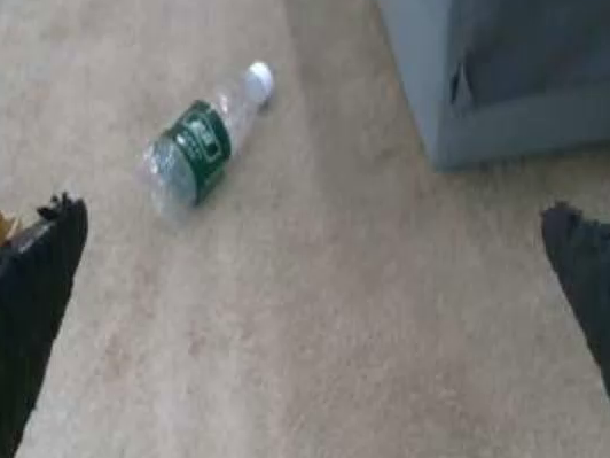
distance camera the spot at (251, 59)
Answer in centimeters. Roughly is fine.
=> The spot at (251, 59) sits about 69 centimeters away.
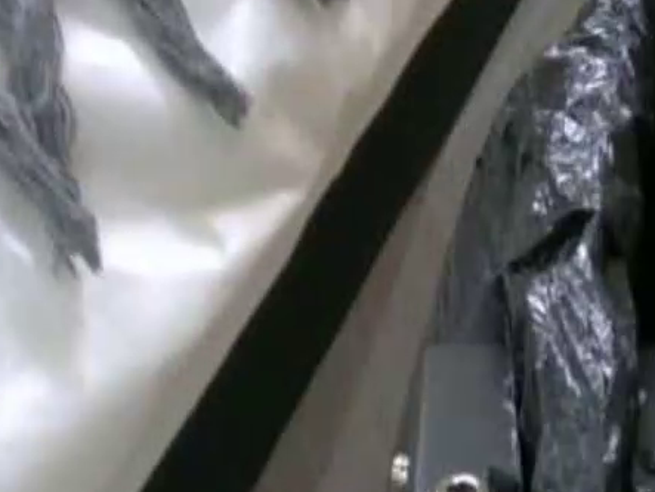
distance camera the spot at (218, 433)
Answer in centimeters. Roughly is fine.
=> The spot at (218, 433) sits about 40 centimeters away.
